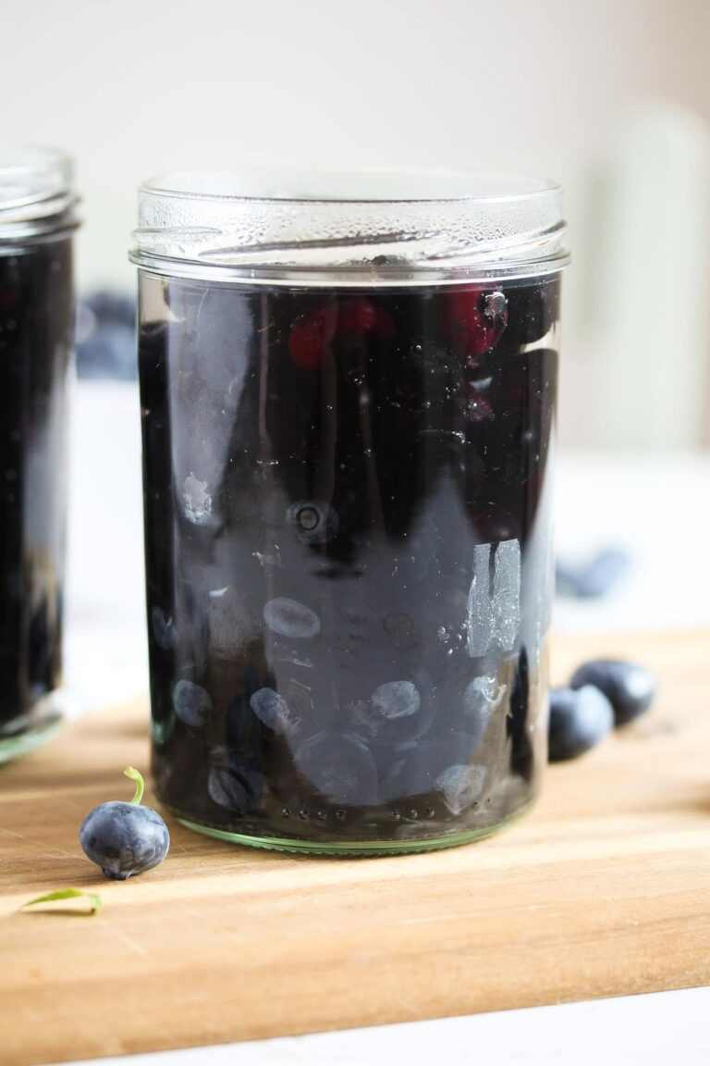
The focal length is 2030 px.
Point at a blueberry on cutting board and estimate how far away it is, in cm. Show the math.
Pixel: (125, 835)
Edges: (112, 879), (141, 777)
Size in pixels = sqrt((141 - 112)^2 + (879 - 777)^2) = 106 px
True size ≈ 2.0 cm
Distance from the camera = focal length * true size / size in pixels = 2030 * 2.0 / 106 = 38.3 cm
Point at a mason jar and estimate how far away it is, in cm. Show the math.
Pixel: (350, 502)
Edges: (339, 854), (350, 177)
Size in pixels = sqrt((350 - 339)^2 + (854 - 177)^2) = 677 px
True size ≈ 12.5 cm
Distance from the camera = focal length * true size / size in pixels = 2030 * 12.5 / 677 = 37.5 cm
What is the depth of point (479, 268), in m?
0.37
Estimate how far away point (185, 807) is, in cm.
39.7
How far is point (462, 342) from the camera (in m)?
0.37
